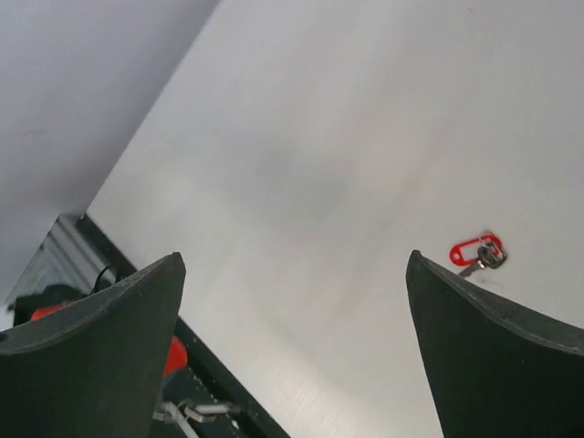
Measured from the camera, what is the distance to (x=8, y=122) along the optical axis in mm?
629

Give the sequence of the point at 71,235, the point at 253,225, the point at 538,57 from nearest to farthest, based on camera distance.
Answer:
the point at 538,57, the point at 253,225, the point at 71,235

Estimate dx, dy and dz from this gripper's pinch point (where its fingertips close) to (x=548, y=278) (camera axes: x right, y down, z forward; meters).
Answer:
(0.230, 0.037, 0.198)

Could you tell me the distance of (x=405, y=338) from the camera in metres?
0.392

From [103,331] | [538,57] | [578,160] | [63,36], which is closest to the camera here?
[103,331]

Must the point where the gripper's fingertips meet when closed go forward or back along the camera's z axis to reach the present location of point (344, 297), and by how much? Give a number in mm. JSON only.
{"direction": "forward", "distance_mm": 286}

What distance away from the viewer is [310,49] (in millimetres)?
568

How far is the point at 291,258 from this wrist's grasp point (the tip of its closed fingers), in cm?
33.4

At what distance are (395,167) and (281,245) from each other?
16.8 centimetres

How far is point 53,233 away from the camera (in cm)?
74.8

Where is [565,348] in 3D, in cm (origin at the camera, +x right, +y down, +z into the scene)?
(4.8, 2.3, 6.8)

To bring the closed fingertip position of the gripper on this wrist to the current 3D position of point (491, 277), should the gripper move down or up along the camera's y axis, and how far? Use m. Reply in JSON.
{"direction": "down", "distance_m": 0.039}

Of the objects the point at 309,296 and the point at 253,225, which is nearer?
the point at 309,296

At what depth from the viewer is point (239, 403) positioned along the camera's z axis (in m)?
0.462

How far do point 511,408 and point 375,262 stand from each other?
35.8 centimetres

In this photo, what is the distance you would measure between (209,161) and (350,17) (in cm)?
29.0

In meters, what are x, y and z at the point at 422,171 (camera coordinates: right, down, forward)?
(0.144, -0.053, 0.434)

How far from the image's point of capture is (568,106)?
380 millimetres

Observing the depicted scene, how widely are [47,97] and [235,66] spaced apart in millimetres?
317

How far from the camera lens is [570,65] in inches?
15.33

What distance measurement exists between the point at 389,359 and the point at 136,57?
2.184 ft

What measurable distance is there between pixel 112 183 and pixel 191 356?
364mm

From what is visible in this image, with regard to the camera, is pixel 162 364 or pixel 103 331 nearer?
pixel 103 331

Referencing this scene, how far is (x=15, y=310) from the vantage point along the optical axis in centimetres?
46.5

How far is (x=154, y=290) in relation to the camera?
116mm

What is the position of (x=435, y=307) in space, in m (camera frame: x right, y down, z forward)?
(0.043, 0.026, 0.116)

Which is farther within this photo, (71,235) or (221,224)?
(71,235)
